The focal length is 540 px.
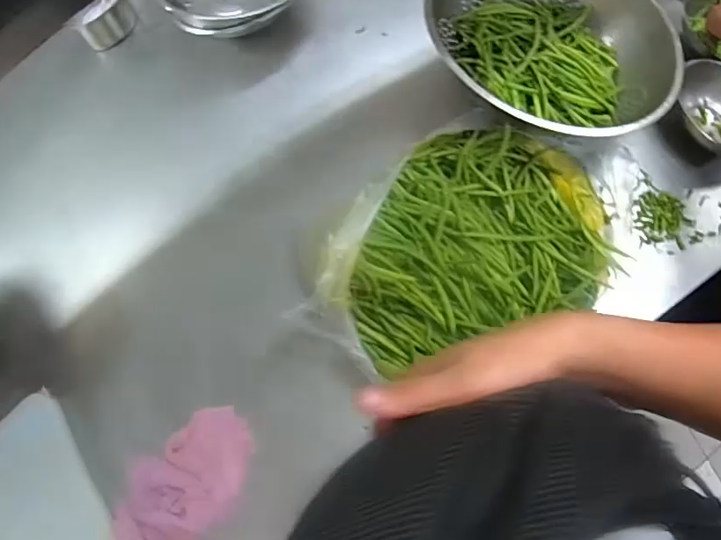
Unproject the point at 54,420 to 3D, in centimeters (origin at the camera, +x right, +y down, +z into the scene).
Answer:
(-43.1, 18.1, 64.2)

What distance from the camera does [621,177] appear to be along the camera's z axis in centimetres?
63.1

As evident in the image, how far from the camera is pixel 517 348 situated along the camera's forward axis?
291 millimetres

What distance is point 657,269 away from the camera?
644mm

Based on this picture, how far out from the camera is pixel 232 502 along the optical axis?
59.7 centimetres

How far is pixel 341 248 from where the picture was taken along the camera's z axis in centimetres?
57.1

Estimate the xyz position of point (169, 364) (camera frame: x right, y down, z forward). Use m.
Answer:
(-0.239, 0.108, 0.637)

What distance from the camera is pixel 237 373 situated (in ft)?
2.079

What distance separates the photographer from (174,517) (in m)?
0.583

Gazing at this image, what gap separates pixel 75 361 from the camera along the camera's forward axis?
0.675 meters

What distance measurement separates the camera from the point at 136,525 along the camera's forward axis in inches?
22.98

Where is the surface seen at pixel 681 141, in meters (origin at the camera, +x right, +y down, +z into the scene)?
(0.448, -0.204, 0.672)
